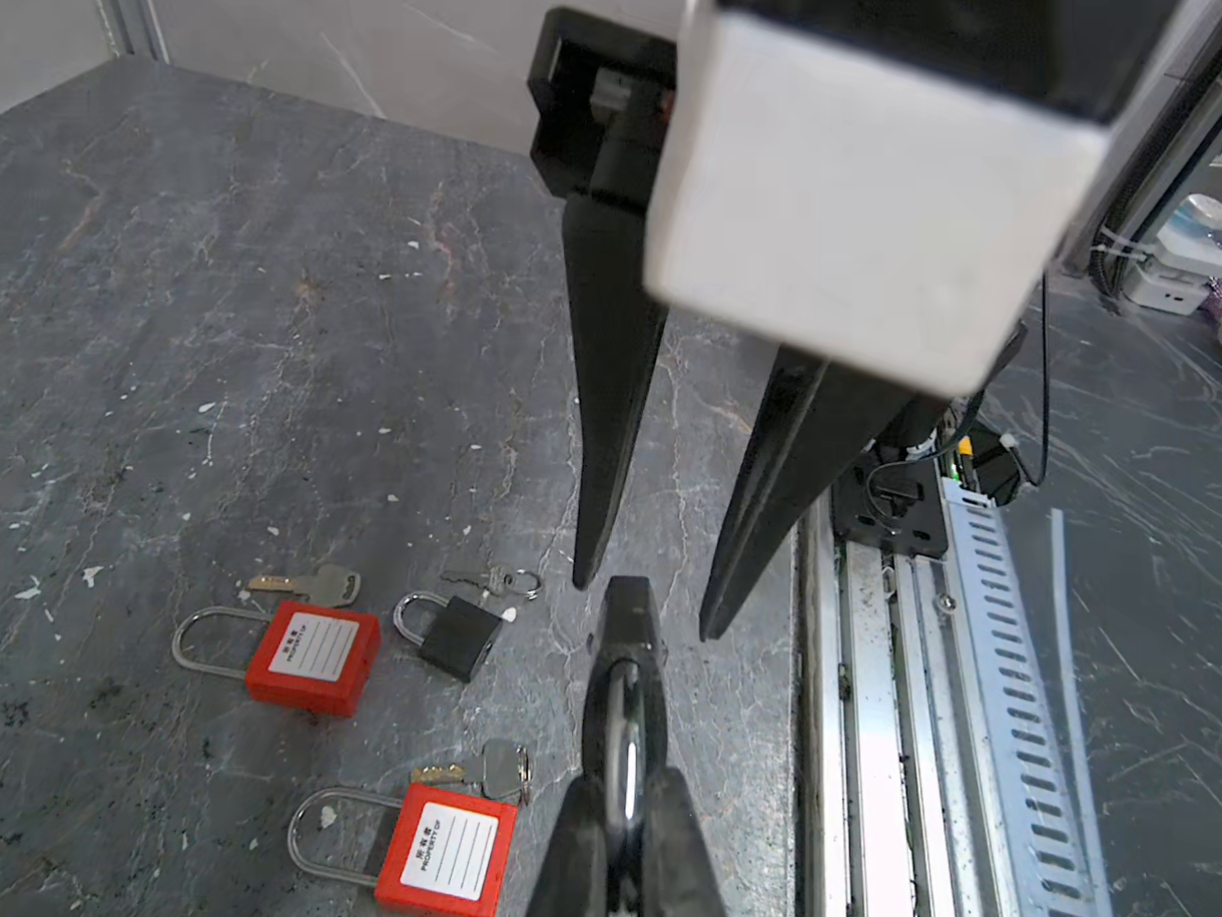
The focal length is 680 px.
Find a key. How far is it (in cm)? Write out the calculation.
Location: (331, 587)
Opposite edges: (250, 578), (359, 588)
Size in pixels = sqrt((359 - 250)**2 + (588 - 578)**2) = 109 px
Physical size ~ 5.4 cm
Distance = focal length * physical size / size in pixels = 680 * 5.4 / 109 = 33.7 cm
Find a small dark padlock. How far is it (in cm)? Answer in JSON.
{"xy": [458, 641], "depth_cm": 32.5}
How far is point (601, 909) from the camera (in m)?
0.071
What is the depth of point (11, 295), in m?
0.444
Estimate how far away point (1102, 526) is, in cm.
45.5
